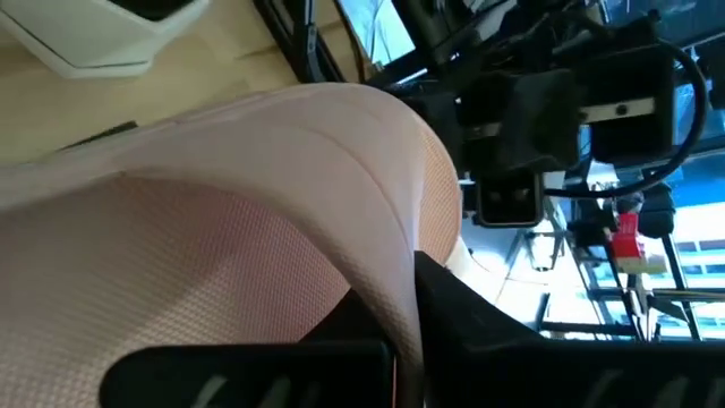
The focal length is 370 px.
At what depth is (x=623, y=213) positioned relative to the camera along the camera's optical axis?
227.2 centimetres

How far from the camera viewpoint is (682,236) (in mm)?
3146

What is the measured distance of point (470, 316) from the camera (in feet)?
0.220

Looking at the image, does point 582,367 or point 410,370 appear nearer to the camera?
point 582,367

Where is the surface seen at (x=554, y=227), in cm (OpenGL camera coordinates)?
(175.1, -20.6, -345.2)

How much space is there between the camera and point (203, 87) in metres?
0.435

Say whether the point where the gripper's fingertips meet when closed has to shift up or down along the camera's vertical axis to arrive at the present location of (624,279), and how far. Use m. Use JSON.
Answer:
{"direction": "down", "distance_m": 0.456}

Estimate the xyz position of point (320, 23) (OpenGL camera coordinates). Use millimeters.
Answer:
(-80, 296, -595)

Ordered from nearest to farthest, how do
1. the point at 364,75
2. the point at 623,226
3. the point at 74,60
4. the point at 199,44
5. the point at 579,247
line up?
the point at 74,60
the point at 199,44
the point at 364,75
the point at 623,226
the point at 579,247

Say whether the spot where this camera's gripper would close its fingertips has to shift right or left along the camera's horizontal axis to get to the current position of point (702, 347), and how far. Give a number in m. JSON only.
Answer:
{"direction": "right", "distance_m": 0.022}

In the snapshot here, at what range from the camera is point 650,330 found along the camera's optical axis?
252.4 centimetres

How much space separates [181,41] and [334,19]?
0.282m

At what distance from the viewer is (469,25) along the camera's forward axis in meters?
0.771

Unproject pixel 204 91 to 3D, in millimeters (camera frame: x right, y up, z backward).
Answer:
(-196, 136, -435)

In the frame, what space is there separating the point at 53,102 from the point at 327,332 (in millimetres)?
404

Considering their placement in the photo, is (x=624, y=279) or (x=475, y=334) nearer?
(x=475, y=334)

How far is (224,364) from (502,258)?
317.5cm

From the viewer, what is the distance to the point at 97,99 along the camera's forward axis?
35.5 cm

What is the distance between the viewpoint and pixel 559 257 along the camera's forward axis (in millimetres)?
3487

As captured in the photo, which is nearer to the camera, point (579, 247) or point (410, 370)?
point (410, 370)

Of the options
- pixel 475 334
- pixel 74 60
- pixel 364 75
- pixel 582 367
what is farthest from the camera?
pixel 364 75

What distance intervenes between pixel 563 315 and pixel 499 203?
368.8 centimetres

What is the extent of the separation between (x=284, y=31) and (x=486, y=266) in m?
2.580

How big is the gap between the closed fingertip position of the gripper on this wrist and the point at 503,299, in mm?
3046

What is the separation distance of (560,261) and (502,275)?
945mm

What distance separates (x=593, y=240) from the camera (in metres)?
3.099

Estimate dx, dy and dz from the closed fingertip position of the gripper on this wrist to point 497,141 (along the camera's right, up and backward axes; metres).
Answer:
(0.072, 0.060, -0.125)
